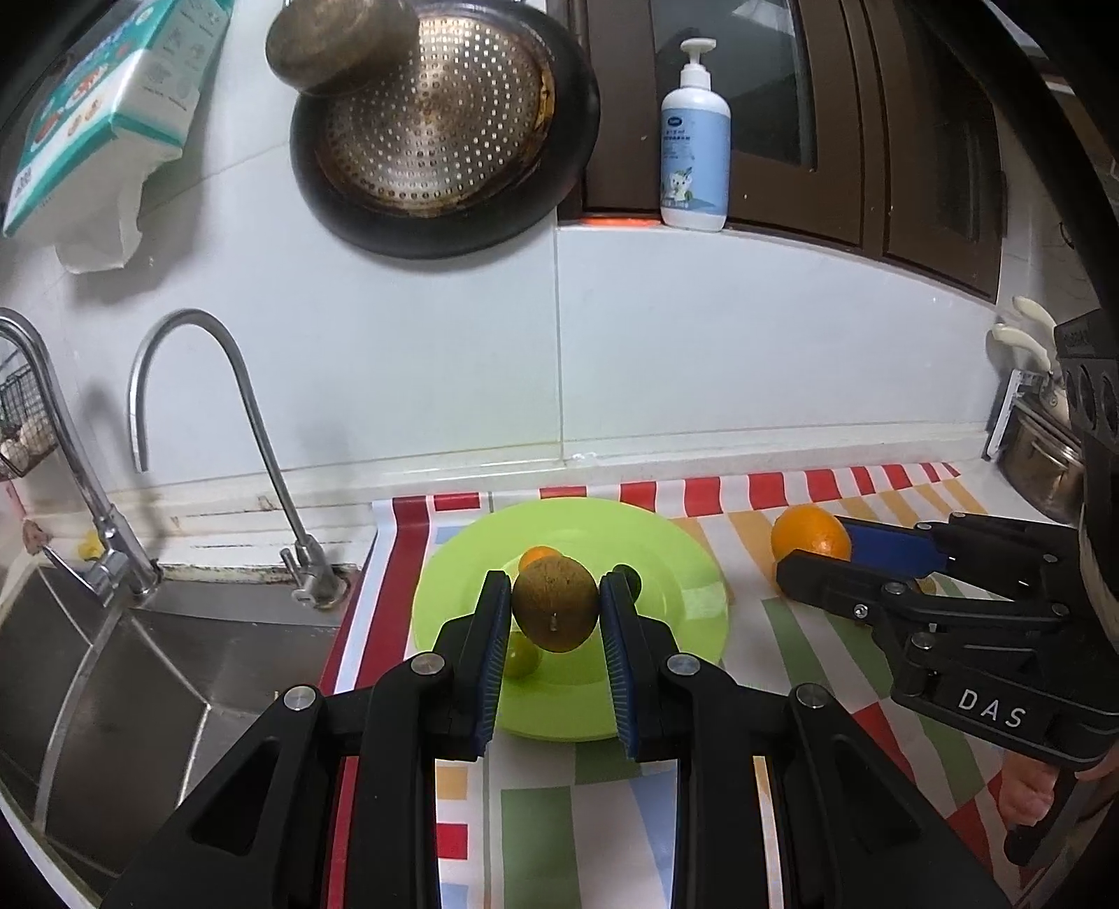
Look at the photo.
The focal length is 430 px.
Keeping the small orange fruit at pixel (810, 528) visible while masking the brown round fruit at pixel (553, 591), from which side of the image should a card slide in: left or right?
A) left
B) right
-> A
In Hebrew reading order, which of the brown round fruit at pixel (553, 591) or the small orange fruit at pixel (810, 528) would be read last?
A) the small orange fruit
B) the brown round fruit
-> B
